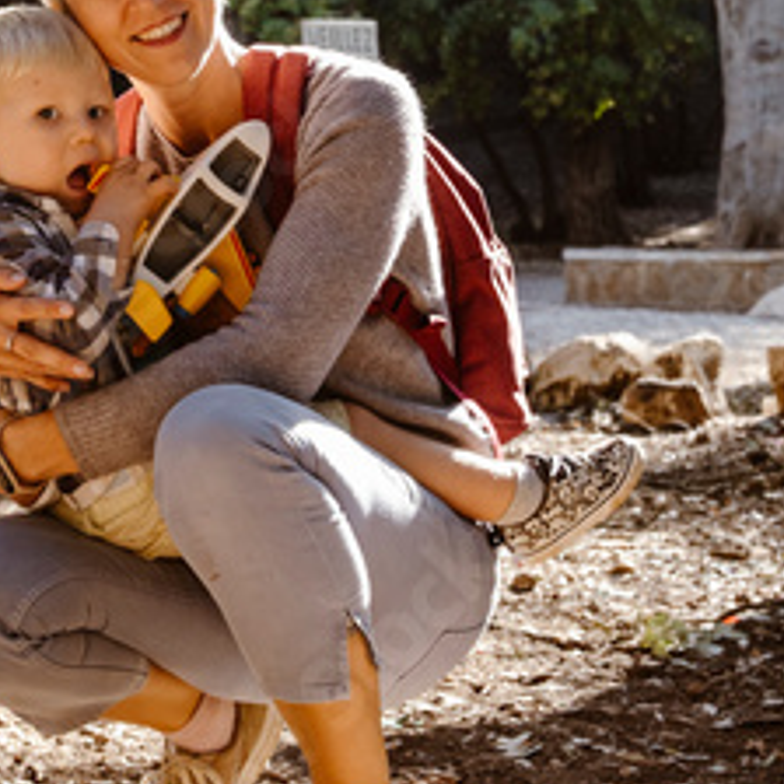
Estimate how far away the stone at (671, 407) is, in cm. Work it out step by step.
Edges: (618, 410), (712, 410)
Physical size ≈ 39.0 cm
Size in the image = 712 - 618 = 94 px
Focal length ≈ 1770 px
Depth = focal length · physical size / size in the image = 1770 · 39.0 / 94 = 734.4 cm
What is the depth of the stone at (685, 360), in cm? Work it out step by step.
Edges: (654, 354), (724, 359)
Physical size ≈ 31.9 cm
Size in the image = √((724 - 654)² + (359 - 354)²) = 70 px
Depth = focal length · physical size / size in the image = 1770 · 31.9 / 70 = 806.6 cm
